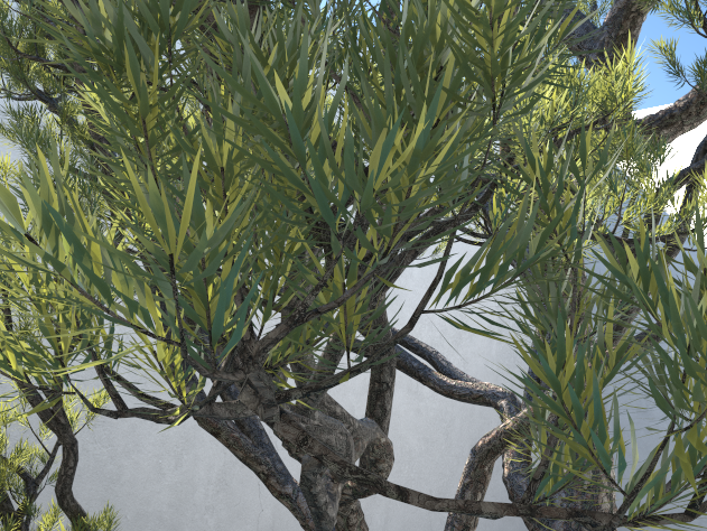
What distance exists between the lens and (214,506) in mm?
4750

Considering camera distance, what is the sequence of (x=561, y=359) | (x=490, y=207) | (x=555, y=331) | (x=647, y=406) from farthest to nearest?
(x=647, y=406)
(x=490, y=207)
(x=555, y=331)
(x=561, y=359)

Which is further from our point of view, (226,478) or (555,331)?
(226,478)

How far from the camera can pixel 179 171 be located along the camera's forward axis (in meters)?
0.27

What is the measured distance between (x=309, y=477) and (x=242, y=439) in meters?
1.03

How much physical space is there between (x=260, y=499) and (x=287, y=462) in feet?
0.76

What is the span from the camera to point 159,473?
4.59 m

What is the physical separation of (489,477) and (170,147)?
132 cm

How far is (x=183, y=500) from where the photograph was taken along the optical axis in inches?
183

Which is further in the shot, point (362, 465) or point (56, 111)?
point (56, 111)

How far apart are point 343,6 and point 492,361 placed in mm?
5427

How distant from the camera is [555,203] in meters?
0.34

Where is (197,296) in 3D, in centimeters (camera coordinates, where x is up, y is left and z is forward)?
(-1, 4, 26)

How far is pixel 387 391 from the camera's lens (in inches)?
49.3

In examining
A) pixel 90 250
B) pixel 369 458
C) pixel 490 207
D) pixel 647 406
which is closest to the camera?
pixel 90 250

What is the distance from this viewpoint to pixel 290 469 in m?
5.02

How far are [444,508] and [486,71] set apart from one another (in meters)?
0.15

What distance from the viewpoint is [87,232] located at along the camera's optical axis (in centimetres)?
22

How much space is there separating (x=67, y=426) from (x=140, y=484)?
3.17m

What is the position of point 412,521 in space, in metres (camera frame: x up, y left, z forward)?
(-1.44, -0.33, 5.48)

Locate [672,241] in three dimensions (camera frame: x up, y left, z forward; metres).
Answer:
(0.04, -0.50, 1.53)

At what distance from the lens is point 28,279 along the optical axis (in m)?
0.36
